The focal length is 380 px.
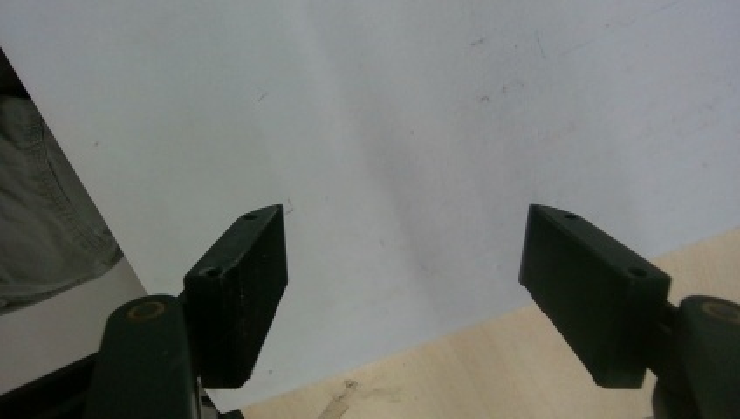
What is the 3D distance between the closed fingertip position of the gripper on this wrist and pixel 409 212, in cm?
9.4

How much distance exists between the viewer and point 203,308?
70 mm

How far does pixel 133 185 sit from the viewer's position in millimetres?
207

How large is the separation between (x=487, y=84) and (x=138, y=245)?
0.686 feet

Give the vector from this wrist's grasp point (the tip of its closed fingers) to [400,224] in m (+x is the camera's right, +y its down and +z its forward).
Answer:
(0.008, -0.001, 0.095)

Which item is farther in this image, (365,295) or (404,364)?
(404,364)

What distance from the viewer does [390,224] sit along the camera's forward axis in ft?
0.679

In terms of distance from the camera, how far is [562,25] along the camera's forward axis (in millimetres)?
182

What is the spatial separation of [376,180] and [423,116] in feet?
0.135

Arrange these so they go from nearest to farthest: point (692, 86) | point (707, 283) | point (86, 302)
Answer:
point (692, 86)
point (707, 283)
point (86, 302)

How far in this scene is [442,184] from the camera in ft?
0.660

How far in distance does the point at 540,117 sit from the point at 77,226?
0.372 m

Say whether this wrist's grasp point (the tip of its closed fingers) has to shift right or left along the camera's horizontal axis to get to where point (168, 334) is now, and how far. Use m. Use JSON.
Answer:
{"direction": "left", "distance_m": 0.042}

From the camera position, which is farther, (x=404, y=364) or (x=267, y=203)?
(x=404, y=364)

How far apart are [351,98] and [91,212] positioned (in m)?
0.276

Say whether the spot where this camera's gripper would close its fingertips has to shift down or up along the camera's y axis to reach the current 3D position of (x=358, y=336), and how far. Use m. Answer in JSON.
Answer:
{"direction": "down", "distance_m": 0.066}

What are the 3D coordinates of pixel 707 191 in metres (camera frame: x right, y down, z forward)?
(0.178, -0.010, 0.197)

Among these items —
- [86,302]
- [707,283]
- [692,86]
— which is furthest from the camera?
[86,302]

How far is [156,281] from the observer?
219mm

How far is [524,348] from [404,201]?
126 millimetres

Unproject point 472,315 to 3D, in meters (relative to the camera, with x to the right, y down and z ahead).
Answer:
(0.060, 0.060, 0.218)

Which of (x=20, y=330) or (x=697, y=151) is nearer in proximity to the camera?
(x=697, y=151)

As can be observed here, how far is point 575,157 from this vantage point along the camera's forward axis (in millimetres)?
196

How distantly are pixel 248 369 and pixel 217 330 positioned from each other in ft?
0.040

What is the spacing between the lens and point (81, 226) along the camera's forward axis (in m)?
0.329

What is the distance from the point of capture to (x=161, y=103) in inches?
7.75

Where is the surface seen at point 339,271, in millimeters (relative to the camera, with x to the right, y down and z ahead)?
(-16, 35, 214)
